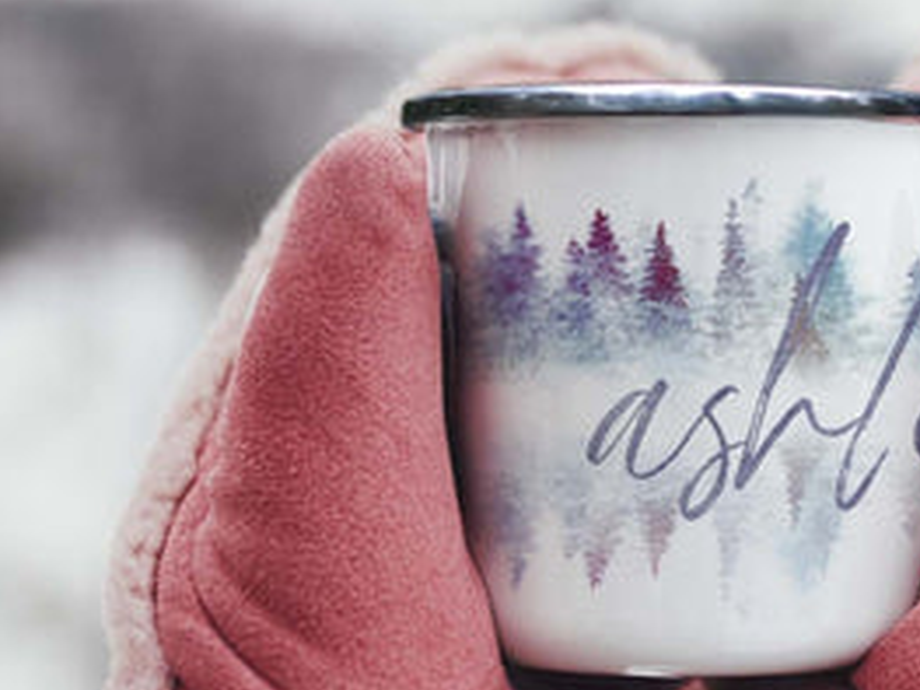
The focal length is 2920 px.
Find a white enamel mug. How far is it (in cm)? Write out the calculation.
Location: (697, 366)
Edge pixels: (676, 85), (725, 674)
Apparent size = √((725 - 676)² + (674 - 85)²) = 591 px
Real size ≈ 8.5 cm
Depth = focal length × real size / apparent size = 2920 × 8.5 / 591 = 42.0 cm
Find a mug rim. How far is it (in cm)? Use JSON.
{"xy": [683, 103], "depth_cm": 40.8}
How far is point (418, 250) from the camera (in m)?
0.430
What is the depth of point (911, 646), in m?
0.441
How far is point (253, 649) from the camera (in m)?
0.431
